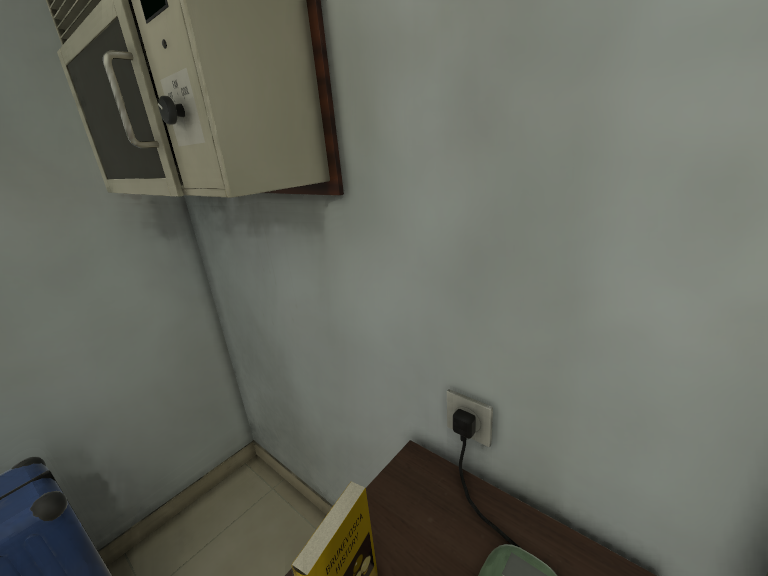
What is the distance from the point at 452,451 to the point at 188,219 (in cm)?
99.5

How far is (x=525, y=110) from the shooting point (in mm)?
403

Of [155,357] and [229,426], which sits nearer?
[155,357]

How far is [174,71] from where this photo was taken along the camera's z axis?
48.0 centimetres

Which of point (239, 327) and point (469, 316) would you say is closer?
point (469, 316)

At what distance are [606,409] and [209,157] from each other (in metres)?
0.637

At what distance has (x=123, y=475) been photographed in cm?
108.4

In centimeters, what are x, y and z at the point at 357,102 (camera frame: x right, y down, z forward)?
(-4.1, -28.8, 54.8)

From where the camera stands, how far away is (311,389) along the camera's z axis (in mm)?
966

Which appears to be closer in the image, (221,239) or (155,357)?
(221,239)

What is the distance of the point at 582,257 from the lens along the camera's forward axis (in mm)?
417

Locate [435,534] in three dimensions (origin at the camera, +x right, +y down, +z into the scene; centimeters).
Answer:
(8.1, 38.7, 55.5)

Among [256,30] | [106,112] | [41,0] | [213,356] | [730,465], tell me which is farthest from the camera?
[213,356]

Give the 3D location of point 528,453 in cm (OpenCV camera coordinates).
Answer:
(23.1, 26.5, 56.5)

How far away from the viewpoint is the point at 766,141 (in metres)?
0.296

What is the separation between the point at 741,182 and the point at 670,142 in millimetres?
67

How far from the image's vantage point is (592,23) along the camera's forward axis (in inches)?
13.42

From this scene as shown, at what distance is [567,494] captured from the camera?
1.784ft

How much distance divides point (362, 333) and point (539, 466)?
38.9 centimetres

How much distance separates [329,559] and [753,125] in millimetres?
579

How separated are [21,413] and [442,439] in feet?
3.390

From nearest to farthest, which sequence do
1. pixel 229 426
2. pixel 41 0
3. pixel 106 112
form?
pixel 106 112 → pixel 41 0 → pixel 229 426

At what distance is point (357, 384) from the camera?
2.667 feet
